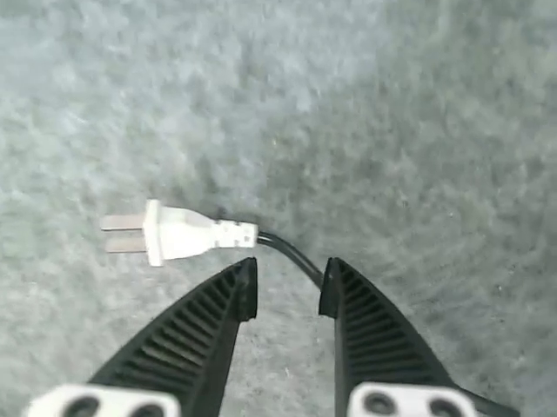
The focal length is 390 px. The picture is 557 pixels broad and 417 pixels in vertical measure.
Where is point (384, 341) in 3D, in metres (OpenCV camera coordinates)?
(0.023, 0.031, 0.092)

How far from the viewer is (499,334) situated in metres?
0.142

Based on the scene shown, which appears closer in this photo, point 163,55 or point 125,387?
point 125,387

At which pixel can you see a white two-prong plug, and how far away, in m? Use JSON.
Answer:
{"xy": [178, 235], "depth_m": 0.141}

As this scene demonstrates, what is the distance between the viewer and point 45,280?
0.158 meters

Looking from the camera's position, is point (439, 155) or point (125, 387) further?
point (439, 155)

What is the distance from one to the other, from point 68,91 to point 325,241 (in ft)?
0.368

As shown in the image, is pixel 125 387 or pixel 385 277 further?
pixel 385 277

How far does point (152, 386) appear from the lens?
0.257ft

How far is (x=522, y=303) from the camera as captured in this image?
140 millimetres

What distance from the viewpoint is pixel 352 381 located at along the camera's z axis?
0.080 metres

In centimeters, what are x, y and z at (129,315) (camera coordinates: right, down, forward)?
(-6.2, 4.2, 15.6)

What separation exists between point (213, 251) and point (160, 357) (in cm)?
6.6

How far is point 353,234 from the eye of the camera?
0.473 feet

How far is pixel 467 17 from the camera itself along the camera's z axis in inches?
5.21

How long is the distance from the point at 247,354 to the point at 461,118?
0.117 meters

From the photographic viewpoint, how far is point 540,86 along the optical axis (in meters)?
0.132

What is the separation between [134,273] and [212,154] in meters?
0.056
